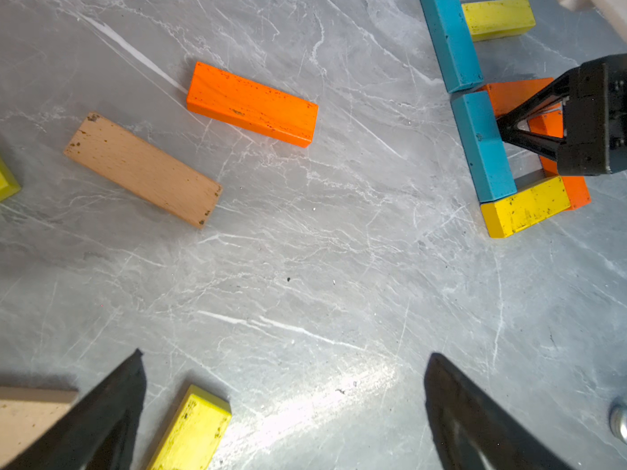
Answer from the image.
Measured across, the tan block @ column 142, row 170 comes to 29 millimetres.
